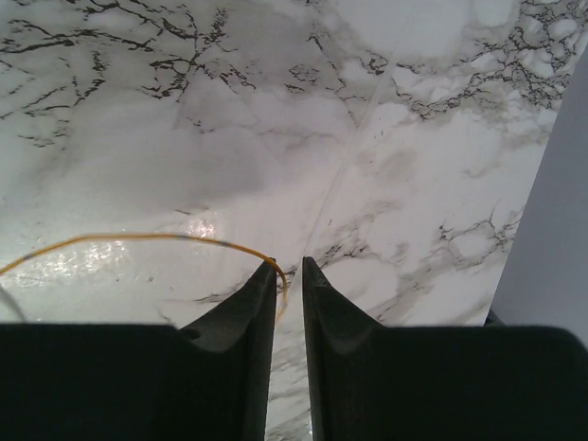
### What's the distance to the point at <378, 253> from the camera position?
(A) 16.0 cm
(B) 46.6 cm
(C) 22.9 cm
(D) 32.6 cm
(C)

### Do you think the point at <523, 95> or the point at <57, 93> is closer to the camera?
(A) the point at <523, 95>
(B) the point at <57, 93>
(B)

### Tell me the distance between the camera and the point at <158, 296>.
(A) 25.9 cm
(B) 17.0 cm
(B)

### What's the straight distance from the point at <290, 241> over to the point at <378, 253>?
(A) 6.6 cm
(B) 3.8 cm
(A)

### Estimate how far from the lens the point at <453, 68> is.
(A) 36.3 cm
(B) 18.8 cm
(B)

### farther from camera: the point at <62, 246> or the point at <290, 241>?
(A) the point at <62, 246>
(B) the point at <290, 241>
(B)

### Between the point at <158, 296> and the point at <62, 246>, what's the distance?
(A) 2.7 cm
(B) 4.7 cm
(B)

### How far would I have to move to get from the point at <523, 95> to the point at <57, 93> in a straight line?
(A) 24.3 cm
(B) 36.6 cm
(A)

